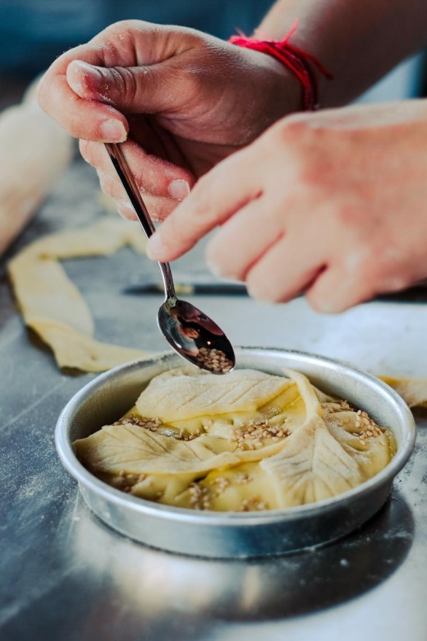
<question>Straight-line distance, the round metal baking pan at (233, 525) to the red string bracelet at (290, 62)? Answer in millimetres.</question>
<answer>316 mm</answer>
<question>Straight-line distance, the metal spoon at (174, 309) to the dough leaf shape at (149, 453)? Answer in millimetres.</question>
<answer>87 mm</answer>
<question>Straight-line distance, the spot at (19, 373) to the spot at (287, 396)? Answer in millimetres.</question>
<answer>166 mm</answer>
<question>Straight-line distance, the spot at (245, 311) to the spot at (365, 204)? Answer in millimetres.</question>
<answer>289 mm</answer>
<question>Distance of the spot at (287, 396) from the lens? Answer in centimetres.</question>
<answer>48.4 cm</answer>
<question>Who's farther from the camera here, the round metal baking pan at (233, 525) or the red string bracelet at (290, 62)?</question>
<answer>the red string bracelet</answer>
